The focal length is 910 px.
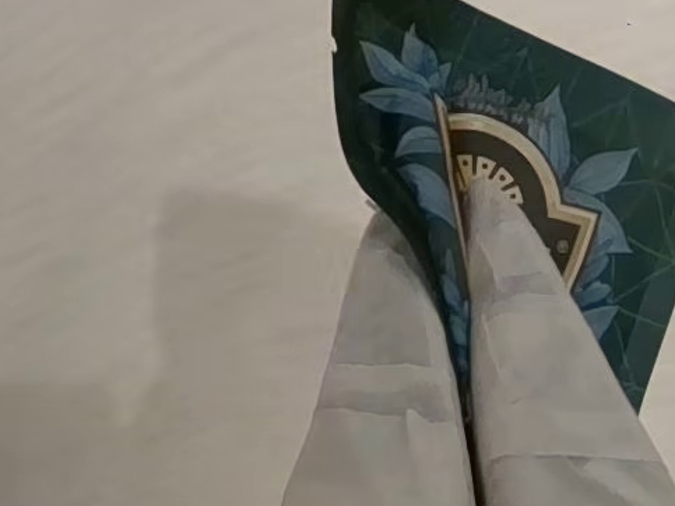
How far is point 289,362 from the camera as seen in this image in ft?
0.831

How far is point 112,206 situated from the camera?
0.257 m

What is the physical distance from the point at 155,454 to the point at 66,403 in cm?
3.0

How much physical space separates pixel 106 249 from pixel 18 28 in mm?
66

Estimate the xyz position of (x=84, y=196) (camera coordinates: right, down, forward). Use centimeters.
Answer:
(-7.1, -1.6, 25.8)

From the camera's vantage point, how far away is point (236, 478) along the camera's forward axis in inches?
10.08

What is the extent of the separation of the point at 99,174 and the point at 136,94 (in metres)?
0.024

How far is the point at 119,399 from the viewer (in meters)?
0.259

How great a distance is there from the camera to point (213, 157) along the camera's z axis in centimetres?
25.3

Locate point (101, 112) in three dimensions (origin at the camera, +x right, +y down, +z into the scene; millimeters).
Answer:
(-66, -39, 256)

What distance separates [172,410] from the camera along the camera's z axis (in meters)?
0.257

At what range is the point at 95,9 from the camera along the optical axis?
0.255m

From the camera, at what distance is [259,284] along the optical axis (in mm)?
253

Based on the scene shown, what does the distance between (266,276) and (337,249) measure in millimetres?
21

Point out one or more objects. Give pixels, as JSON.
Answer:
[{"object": "glossy teal sachet", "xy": [541, 164]}]
